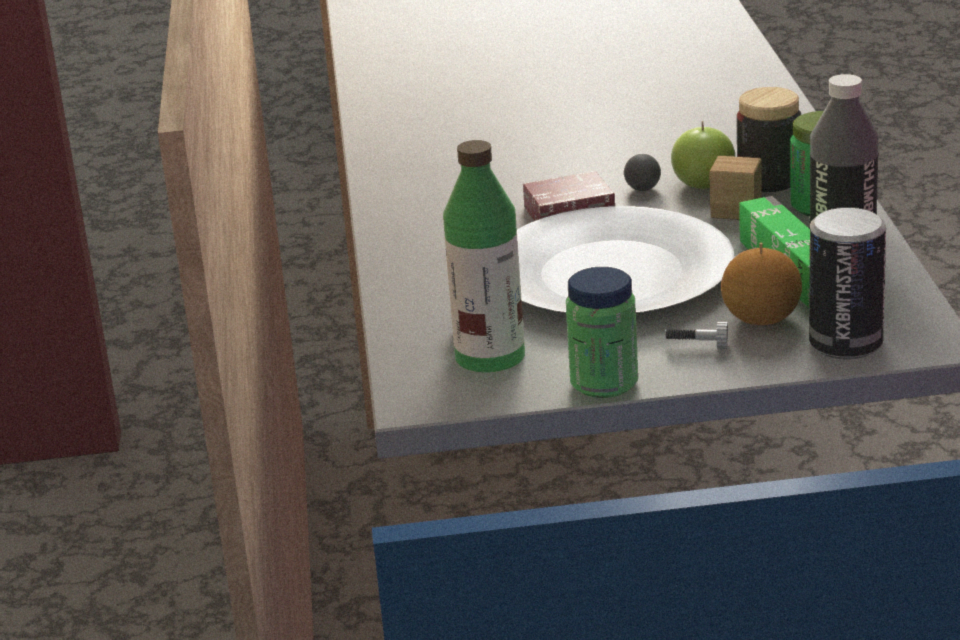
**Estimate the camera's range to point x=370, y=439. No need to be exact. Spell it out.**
Three hundred fifty-four centimetres

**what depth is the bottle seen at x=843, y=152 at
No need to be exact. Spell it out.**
One hundred eighty-nine centimetres

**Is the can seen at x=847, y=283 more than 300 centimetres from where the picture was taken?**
No

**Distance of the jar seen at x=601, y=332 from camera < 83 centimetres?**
No

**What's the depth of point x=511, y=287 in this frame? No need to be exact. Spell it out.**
One hundred seventy-nine centimetres

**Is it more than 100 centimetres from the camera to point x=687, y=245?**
Yes

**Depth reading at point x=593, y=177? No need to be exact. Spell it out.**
Two hundred eleven centimetres

